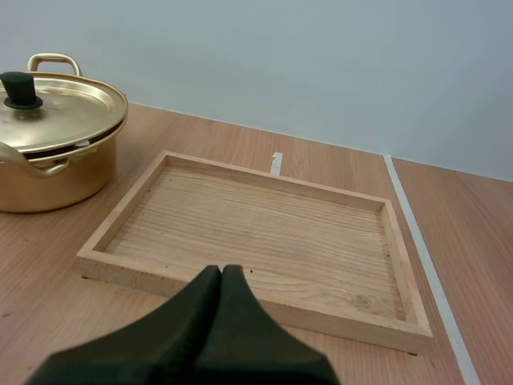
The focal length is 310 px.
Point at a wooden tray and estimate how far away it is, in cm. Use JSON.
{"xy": [321, 253], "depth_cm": 28.4}
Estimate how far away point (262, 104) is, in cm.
45.4
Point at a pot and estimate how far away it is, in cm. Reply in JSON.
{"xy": [61, 119], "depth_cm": 27.1}
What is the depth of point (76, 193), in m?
0.284
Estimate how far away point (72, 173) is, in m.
0.265
